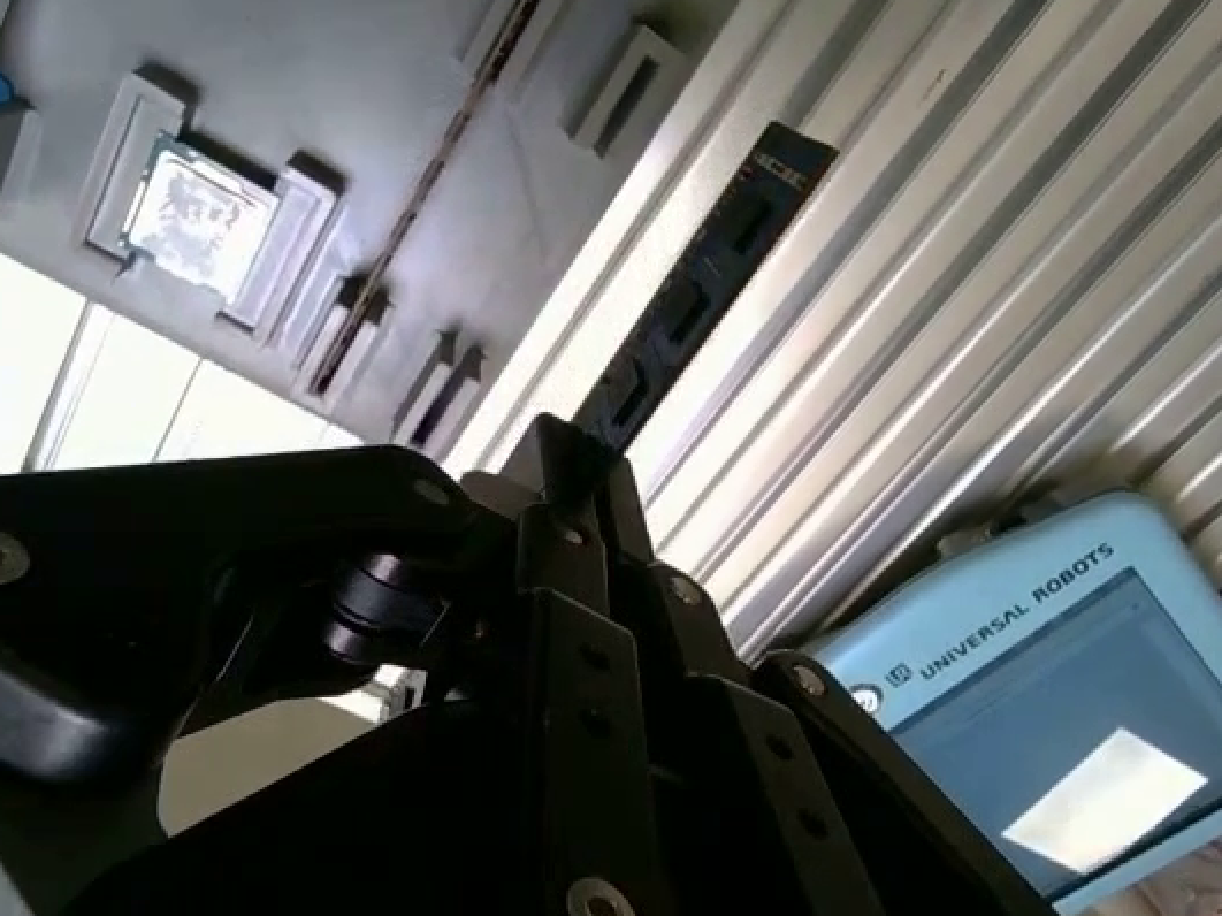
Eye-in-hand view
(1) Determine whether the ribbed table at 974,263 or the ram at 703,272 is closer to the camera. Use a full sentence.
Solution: Of the ribbed table at 974,263 and the ram at 703,272, the lower depth value goes to the ram.
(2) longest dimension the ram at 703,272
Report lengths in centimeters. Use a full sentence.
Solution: Measured along its longest side, the ram at 703,272 is about 5.4 cm.
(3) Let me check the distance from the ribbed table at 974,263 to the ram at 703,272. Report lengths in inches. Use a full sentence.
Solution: Between the ribbed table at 974,263 and the ram at 703,272, the distance is 8.2 in.
